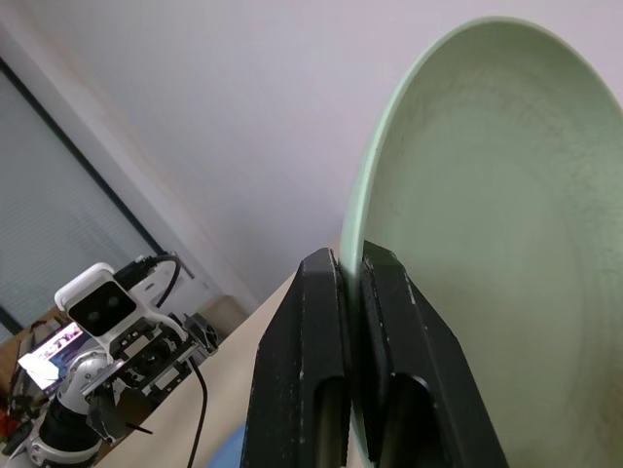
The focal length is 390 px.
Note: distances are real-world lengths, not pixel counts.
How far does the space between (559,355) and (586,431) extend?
0.029 meters

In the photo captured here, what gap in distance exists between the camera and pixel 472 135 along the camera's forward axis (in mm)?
138

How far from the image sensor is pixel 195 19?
0.901 m

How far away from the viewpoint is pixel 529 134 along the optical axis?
0.155m

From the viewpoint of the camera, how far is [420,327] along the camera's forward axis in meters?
0.066

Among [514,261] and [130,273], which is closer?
[514,261]

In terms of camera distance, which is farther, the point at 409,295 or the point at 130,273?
the point at 130,273

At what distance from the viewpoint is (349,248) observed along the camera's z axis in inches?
3.22

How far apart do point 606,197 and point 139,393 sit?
321 mm

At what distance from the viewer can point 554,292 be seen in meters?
0.159

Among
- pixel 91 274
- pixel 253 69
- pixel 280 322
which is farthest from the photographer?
pixel 253 69

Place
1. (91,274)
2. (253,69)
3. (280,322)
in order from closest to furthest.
(280,322)
(91,274)
(253,69)

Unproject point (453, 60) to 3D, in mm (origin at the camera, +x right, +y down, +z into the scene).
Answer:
(47, -55, 120)

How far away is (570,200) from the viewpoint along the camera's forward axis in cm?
17.0

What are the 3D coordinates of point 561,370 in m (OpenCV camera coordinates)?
(0.105, 0.056, 0.154)

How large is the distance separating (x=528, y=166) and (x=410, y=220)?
74mm

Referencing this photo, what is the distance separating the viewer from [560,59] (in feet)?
0.475

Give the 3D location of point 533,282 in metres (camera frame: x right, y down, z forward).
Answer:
(0.093, 0.020, 0.154)

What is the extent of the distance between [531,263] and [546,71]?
76mm

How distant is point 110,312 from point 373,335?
11.31 inches

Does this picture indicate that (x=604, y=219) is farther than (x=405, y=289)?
Yes

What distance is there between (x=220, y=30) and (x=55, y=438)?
836mm

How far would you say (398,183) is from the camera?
0.387 feet
